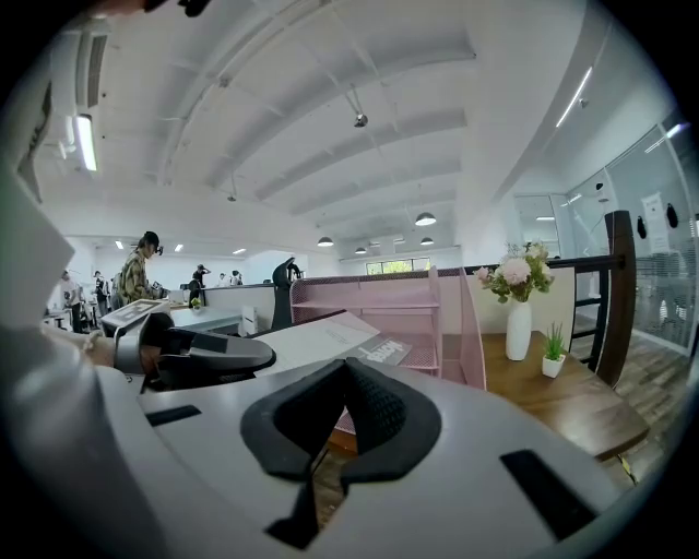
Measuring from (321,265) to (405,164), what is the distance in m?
4.343

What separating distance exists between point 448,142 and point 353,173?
222.9 centimetres

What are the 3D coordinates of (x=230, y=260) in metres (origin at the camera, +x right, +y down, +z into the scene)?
(-4.052, -0.555, 5.031)

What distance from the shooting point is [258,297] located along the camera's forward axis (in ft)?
4.323

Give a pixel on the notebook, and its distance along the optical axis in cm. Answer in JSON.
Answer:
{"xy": [321, 335], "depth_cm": 20.0}

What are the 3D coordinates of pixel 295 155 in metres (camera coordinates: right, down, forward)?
(-1.105, -2.560, 2.952)

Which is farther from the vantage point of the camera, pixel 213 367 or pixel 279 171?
pixel 279 171

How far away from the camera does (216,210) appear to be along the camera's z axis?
12.089 ft

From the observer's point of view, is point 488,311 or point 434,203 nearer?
point 488,311

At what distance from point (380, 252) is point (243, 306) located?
5.512m

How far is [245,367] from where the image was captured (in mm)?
116

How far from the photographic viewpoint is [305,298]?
1.002 ft

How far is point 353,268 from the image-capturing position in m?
6.493

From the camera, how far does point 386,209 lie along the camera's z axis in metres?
4.872

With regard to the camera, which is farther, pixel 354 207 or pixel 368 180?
pixel 354 207

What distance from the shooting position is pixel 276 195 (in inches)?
169.34

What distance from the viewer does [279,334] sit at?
18.0 centimetres

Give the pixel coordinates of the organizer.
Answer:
(409, 301)

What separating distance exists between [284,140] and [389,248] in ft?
15.789
